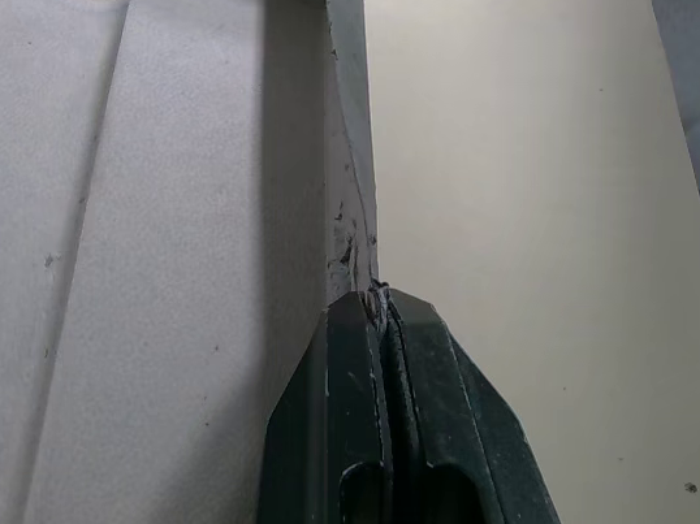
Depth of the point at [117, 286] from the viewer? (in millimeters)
about 108 millimeters
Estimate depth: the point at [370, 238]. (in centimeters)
about 9.0 centimeters
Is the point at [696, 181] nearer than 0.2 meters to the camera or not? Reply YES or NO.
YES
